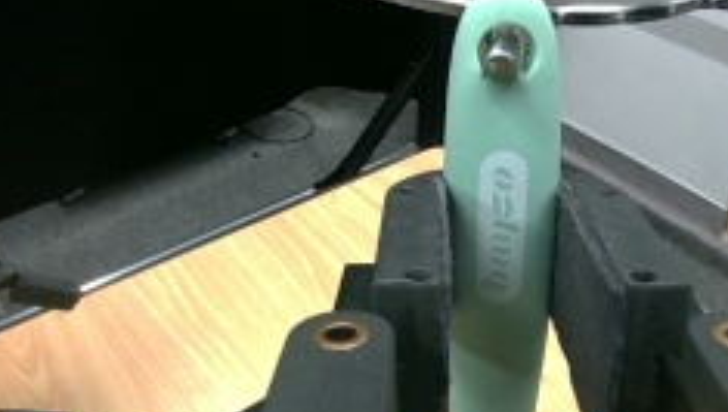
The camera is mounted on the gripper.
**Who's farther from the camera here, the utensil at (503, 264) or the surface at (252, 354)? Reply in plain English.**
When the utensil at (503, 264) and the surface at (252, 354) are compared by camera distance, the farther is the surface at (252, 354).

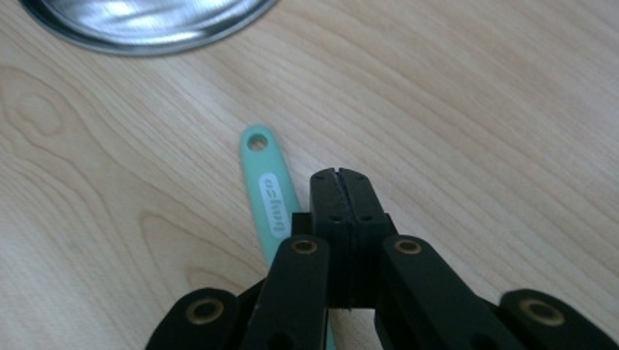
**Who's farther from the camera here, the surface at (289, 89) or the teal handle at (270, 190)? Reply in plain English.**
When the surface at (289, 89) and the teal handle at (270, 190) are compared by camera distance, the farther is the surface at (289, 89).

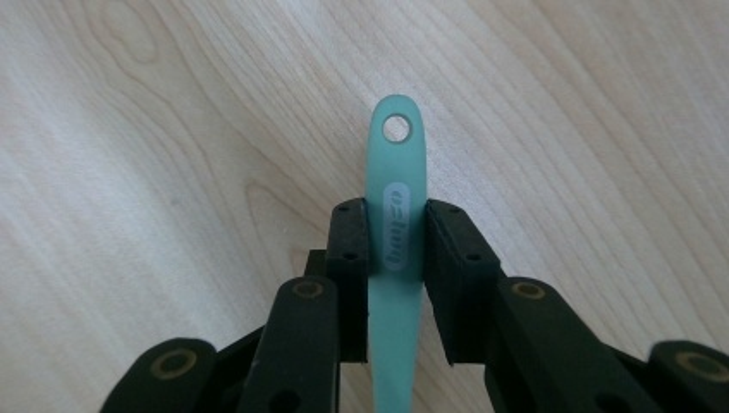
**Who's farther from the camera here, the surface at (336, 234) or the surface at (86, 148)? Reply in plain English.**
When the surface at (336, 234) and the surface at (86, 148) are compared by camera distance, the farther is the surface at (86, 148).

